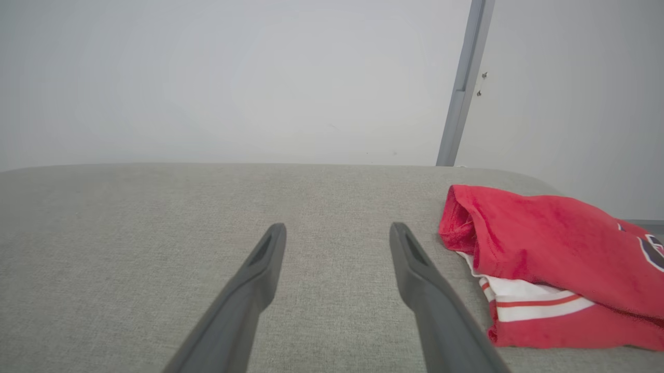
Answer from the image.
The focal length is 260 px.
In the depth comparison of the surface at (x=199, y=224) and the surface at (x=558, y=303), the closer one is the surface at (x=558, y=303).
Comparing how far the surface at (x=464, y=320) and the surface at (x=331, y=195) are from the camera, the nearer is the surface at (x=464, y=320).
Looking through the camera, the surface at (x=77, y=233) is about 28.4 centimetres away.
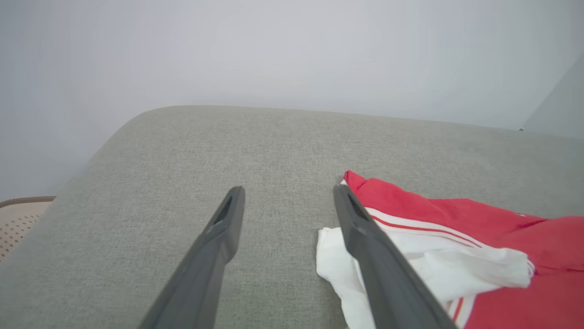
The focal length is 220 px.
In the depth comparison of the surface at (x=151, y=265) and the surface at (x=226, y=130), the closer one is the surface at (x=151, y=265).
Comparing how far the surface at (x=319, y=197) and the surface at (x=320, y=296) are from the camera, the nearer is the surface at (x=320, y=296).
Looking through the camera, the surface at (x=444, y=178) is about 28.9 centimetres away.
